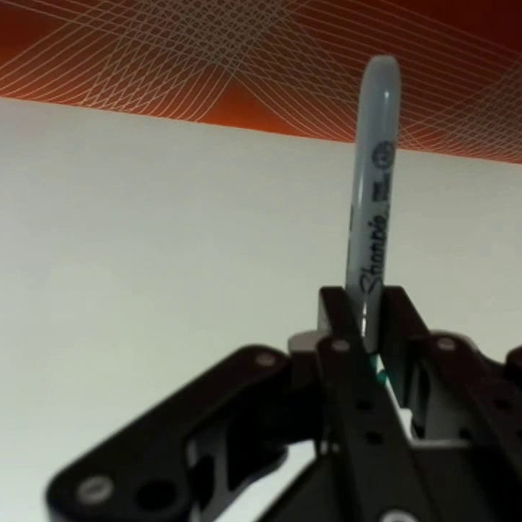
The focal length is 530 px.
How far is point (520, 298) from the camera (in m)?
1.25
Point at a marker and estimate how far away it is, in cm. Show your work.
Position in the image: (380, 88)
Edge pixels: (352, 202), (389, 205)
Apparent size = sqrt((389 - 352)^2 + (205 - 202)^2) = 37 px
Physical size ≈ 1.1 cm
Distance from the camera = focal length * physical size / apparent size = 530 * 1.1 / 37 = 15.8 cm
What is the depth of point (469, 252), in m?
1.19
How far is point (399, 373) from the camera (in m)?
0.14
